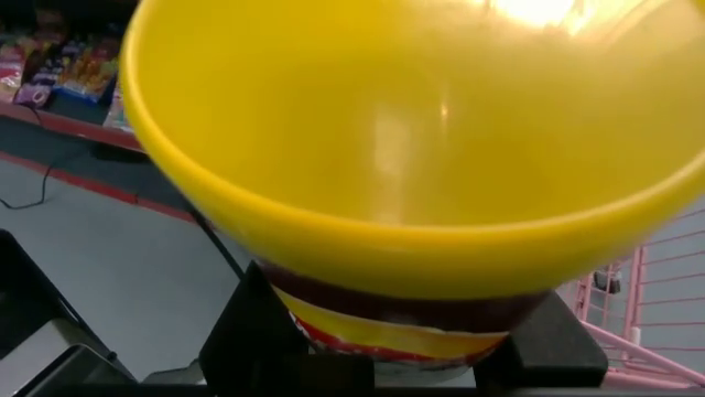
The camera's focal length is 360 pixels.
Need to know if the spot at pixel (x=219, y=263) is further from the camera than the spot at pixel (x=108, y=93). Write 1 for yes and 0 for no.
1
Work out how far the spot at pixel (x=98, y=266) is from the camera's viewpoint. I need it in cm. Roughly is fine.
124 centimeters
What's the distance from my viewpoint to the spot at pixel (x=43, y=141) in cm? Roughly is fine.
140 centimeters
Measure how far the spot at pixel (x=98, y=266) and the spot at pixel (x=108, y=93) are from each other. I need it in cm. Roughly is fine.
68 centimeters
Camera-to-spot at pixel (x=75, y=213) range in cm? Roughly is fine.
134 centimeters
Let me check the distance from the spot at pixel (x=43, y=141) to the spot at pixel (x=219, y=263). I need it in cm. Roughly is fine.
91 centimeters
Depth of the spot at pixel (x=99, y=176) from the viewer in cm? Roughly is fine.
129 centimeters
depth from camera for the spot at pixel (x=156, y=291)
I need it in cm. Roughly is fine.
117 centimeters
